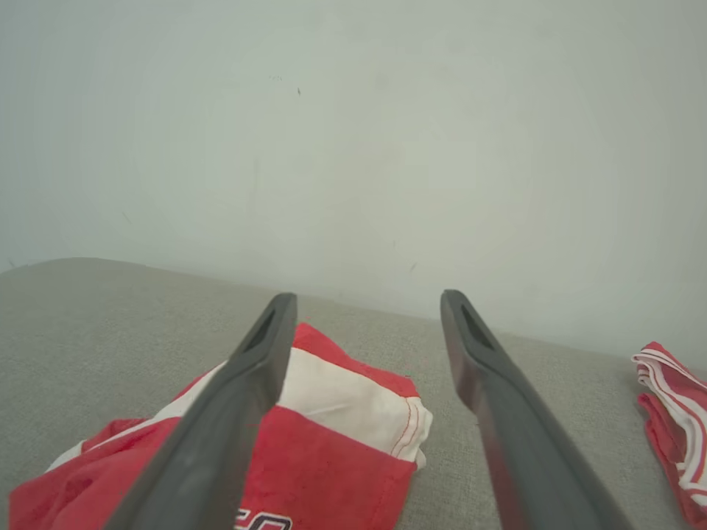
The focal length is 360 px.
- What's the depth to the surface at 373,284 in centimetres?
- Roughly 60.0 centimetres.
- the depth at the surface at 314,267 in centimetres?
- The camera is 62.9 centimetres from the surface at 314,267.
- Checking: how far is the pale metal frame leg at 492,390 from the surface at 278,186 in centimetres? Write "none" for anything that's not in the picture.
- none
